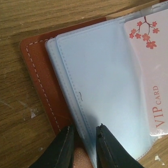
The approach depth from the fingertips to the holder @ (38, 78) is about 11 millimetres.
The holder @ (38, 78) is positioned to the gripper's left.
